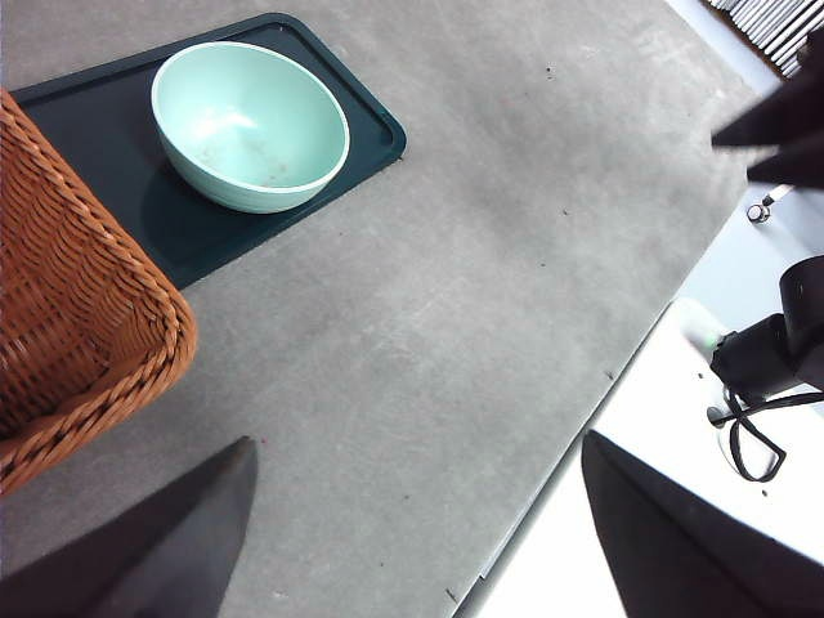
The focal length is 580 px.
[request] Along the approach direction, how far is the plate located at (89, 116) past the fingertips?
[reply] 11.8 inches
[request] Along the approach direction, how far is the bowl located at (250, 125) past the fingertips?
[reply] 13.4 inches
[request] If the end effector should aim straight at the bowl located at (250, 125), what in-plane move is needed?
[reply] left by 4.9 inches and up by 1.9 inches
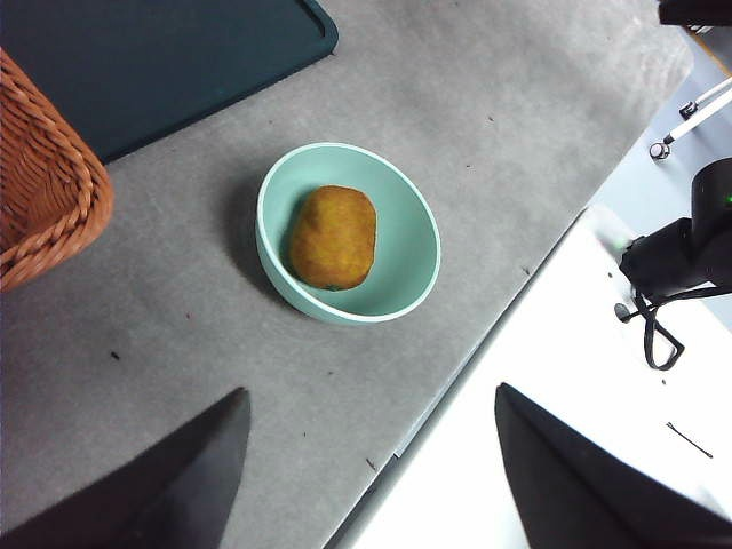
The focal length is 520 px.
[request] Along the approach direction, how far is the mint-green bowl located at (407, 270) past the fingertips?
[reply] 8.6 inches
